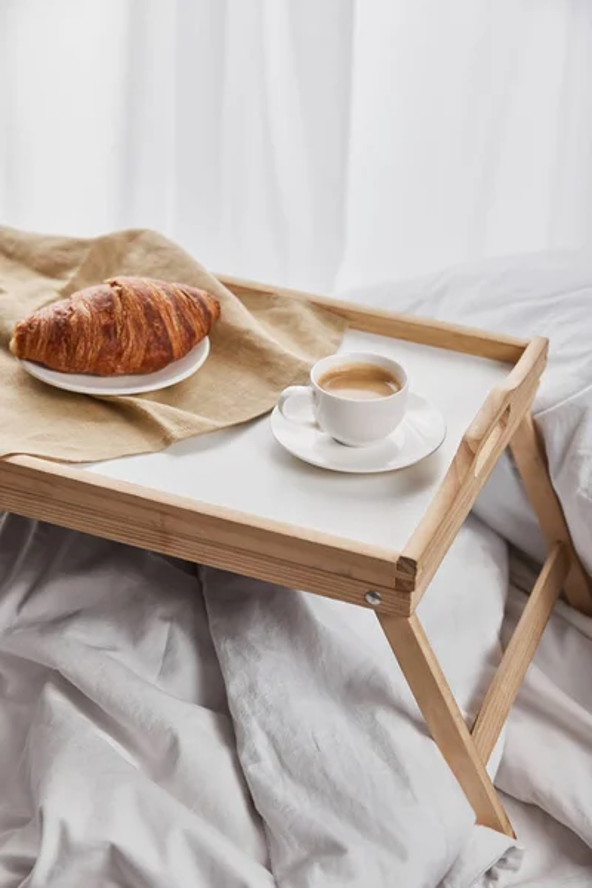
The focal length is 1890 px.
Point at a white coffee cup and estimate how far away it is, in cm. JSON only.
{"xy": [350, 409], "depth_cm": 126.9}
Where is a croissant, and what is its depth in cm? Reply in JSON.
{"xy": [117, 327], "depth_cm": 135.0}
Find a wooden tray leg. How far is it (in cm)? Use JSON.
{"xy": [446, 718], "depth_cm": 125.8}
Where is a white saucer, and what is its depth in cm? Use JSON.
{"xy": [123, 381], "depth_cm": 136.3}
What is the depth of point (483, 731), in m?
1.327
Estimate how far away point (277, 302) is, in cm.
148.7
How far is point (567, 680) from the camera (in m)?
1.456
